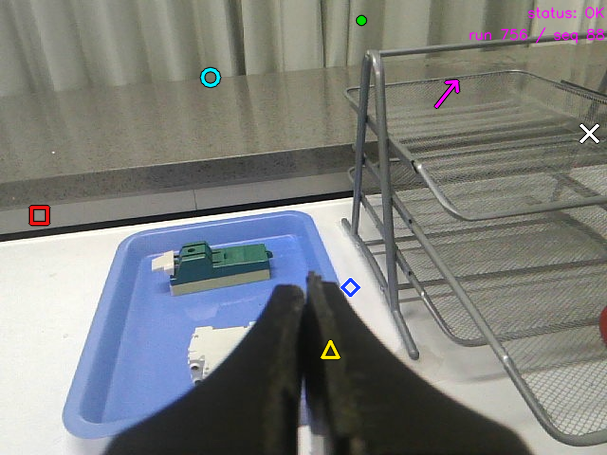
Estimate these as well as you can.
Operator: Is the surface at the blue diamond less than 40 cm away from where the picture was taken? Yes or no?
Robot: no
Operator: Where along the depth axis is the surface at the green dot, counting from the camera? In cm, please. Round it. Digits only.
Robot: 134
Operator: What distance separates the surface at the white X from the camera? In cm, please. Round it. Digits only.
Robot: 53
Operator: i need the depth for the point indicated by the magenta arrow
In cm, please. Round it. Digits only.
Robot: 69
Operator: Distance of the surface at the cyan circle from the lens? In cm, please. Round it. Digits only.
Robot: 138
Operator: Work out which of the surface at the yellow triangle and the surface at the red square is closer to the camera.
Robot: surface at the yellow triangle
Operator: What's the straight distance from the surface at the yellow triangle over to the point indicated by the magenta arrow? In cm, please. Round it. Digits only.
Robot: 68
